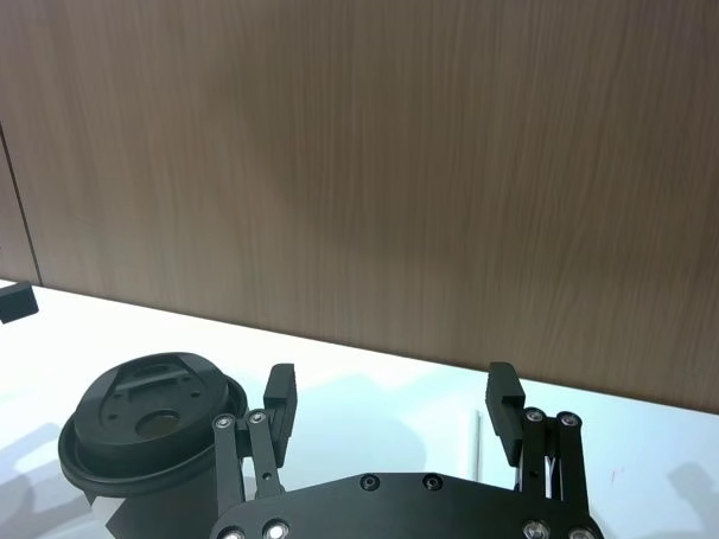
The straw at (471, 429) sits 0.371 meters from the camera.
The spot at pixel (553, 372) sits 0.426 meters from the camera.
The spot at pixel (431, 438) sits 0.361 meters from the camera.
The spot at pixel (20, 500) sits 0.311 meters from the camera.
